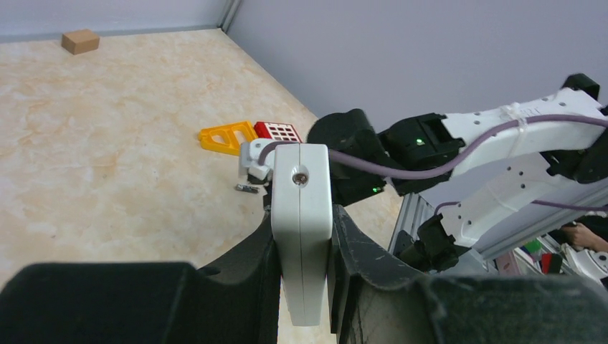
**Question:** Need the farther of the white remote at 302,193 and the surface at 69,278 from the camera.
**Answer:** The white remote at 302,193 lies farther out.

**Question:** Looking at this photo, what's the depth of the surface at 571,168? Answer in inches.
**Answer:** That's 15.9 in.

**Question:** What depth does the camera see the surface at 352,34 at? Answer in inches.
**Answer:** It's 31.3 in away.

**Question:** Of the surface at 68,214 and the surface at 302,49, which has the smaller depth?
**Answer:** The surface at 68,214, by the look of it.

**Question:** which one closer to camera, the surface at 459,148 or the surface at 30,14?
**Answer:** The surface at 459,148, by the look of it.

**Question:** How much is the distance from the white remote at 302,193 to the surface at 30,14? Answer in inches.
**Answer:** Looks like 25.0 in.

